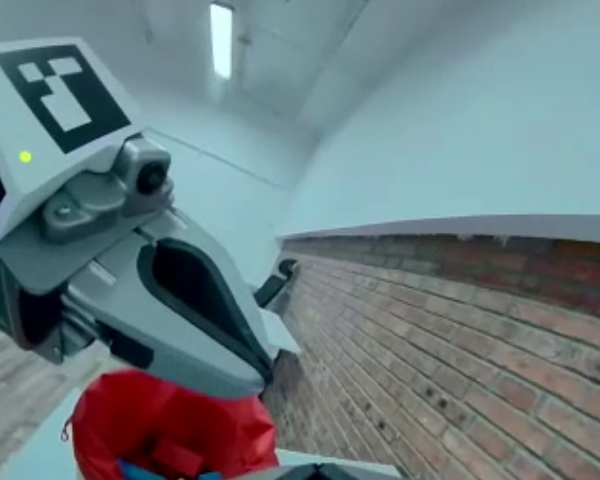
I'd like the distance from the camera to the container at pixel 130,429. 233 mm
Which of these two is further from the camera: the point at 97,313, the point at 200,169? the point at 200,169
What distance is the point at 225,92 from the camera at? 4297 mm
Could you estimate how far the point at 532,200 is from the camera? 525 mm
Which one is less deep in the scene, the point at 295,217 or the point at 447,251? the point at 447,251
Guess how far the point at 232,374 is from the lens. 121 mm
